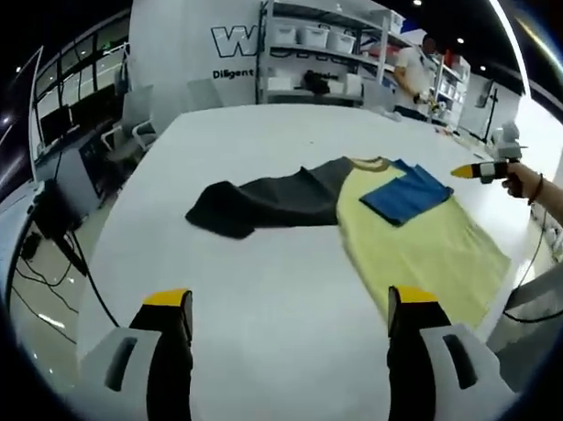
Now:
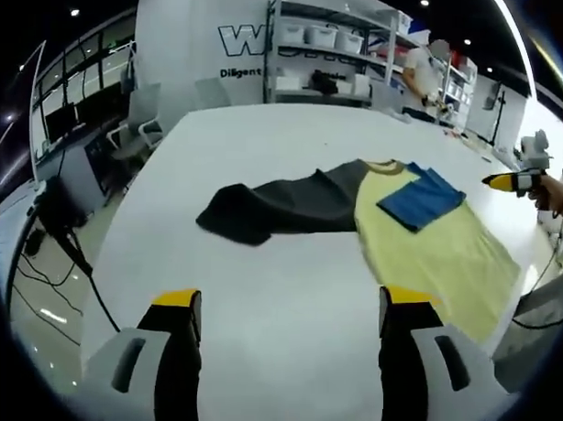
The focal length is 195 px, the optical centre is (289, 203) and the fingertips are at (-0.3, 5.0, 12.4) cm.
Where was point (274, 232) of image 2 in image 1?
[258, 226]
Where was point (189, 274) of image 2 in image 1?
[179, 269]
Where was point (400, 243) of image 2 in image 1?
[381, 237]
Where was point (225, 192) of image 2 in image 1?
[211, 190]
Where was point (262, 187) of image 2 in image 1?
[248, 184]
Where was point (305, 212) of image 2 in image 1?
[288, 208]
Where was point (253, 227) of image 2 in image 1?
[239, 222]
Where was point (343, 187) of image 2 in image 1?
[326, 183]
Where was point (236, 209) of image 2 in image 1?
[222, 205]
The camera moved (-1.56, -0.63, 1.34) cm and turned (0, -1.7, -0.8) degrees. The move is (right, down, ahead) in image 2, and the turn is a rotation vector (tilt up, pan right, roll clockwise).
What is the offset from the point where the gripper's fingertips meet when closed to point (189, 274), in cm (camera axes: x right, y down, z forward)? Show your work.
Same point in image 1: (179, 269)
Lens distortion: too large to triangulate
Depth ≈ 19.3 cm
Right of the camera ≈ -11.6 cm
Down from the camera ≈ 8.1 cm
Offset = (right, down, depth) - fingertips = (-11.6, 8.1, 19.3) - (-0.3, 5.0, 12.4) = (-11.3, 3.1, 6.9) cm
If I closed now, would that point be between the fingertips? no
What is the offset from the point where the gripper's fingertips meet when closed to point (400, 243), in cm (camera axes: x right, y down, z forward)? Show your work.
Same point in image 1: (381, 237)
Lens distortion: too large to triangulate
Depth ≈ 24.2 cm
Right of the camera ≈ 15.8 cm
Down from the camera ≈ 5.7 cm
Offset = (right, down, depth) - fingertips = (15.8, 5.7, 24.2) - (-0.3, 5.0, 12.4) = (16.1, 0.7, 11.8) cm
If I closed now, would that point be between the fingertips? no
